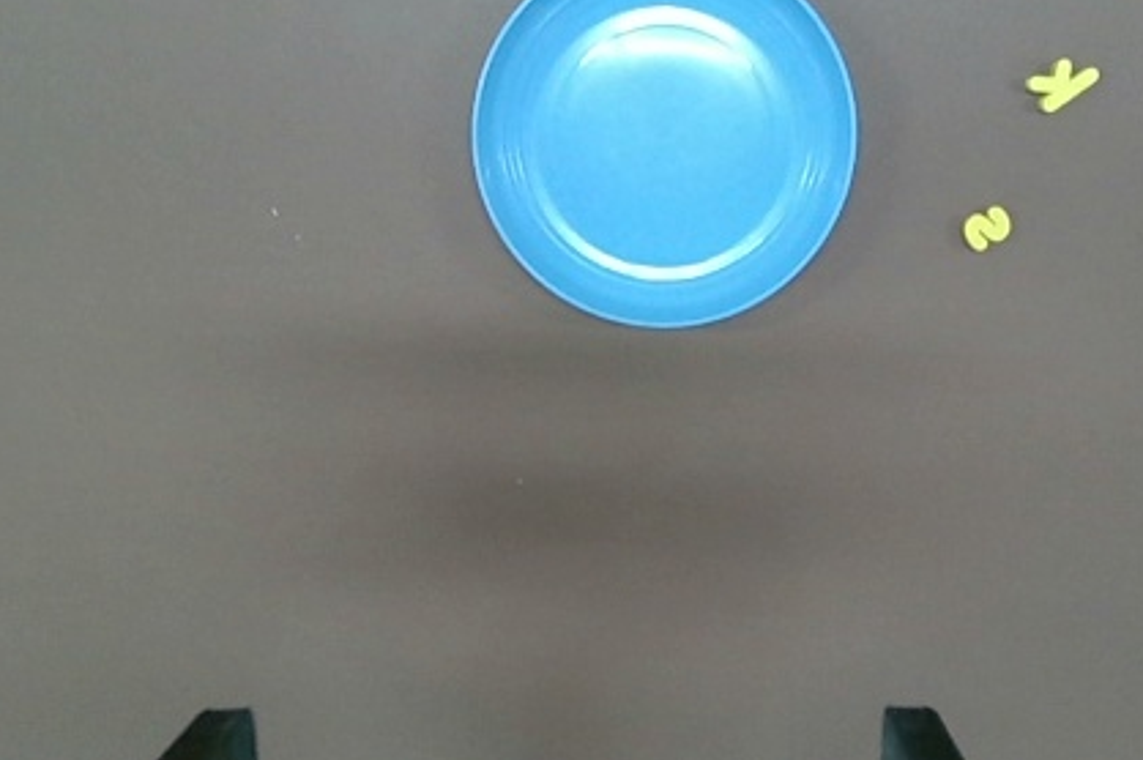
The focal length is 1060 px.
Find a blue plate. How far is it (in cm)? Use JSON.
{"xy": [665, 107], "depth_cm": 55.7}
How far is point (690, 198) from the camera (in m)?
0.57
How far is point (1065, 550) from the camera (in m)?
0.62
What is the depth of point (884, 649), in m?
0.64
